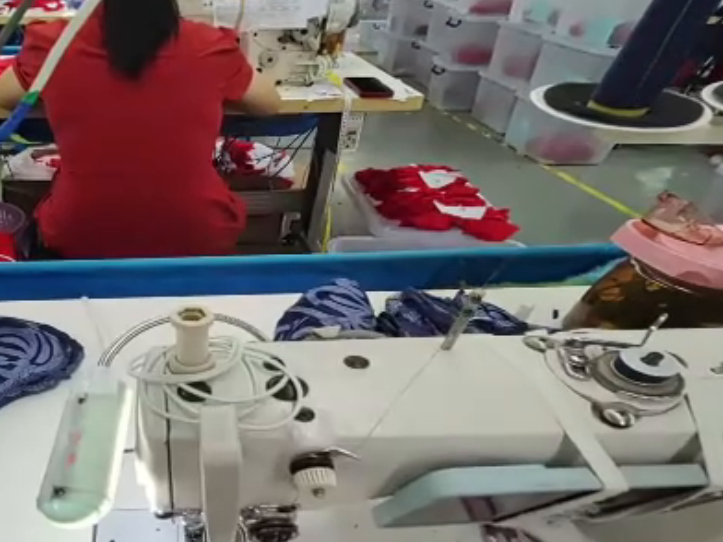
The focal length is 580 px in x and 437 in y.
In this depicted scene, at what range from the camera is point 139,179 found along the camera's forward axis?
1.005 m

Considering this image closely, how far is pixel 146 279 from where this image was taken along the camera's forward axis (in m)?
0.691

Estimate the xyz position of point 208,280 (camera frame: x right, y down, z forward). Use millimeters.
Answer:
(-193, 13, 717)

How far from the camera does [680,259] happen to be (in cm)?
51.8

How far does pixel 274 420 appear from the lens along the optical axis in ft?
0.698

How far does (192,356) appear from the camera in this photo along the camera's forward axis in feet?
0.715

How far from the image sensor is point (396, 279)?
2.690 ft

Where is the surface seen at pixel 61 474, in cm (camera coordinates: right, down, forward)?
(-10.9, 9.9, 18.5)

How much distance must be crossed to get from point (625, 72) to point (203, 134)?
0.692 m

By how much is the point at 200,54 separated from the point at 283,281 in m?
0.538

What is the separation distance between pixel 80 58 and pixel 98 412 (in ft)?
3.029

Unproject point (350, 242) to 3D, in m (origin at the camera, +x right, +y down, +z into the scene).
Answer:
(-0.044, -0.105, 1.769)

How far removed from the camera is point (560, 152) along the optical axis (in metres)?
3.557

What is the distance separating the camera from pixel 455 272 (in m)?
0.834

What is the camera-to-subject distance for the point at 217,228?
3.837ft
